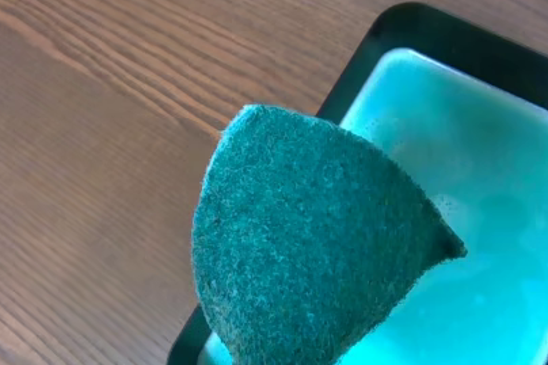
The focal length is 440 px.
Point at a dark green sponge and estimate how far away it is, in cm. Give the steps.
Position in the image: (322, 231)
Edges: (217, 332), (380, 152)
Apparent size = sqrt((380 - 217)^2 + (332 - 152)^2) = 243 px
Physical size: about 4.6 cm
Depth = focal length * physical size / apparent size = 440 * 4.6 / 243 = 8.3 cm
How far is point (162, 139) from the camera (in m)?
0.303
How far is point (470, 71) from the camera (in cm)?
28.0
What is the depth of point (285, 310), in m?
0.074
